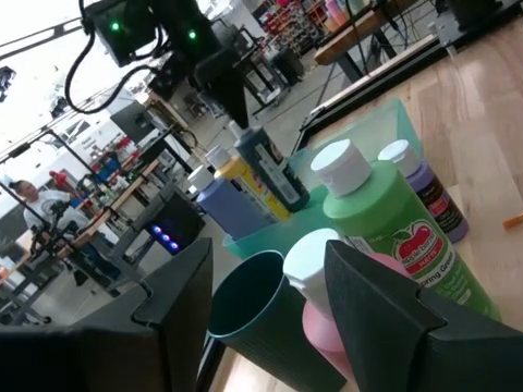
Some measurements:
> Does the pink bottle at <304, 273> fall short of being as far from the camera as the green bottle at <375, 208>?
yes
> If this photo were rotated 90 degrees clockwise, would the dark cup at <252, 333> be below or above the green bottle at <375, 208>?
above
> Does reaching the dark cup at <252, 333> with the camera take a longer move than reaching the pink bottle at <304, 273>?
yes
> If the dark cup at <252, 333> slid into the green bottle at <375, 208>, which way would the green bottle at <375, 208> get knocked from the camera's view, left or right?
right
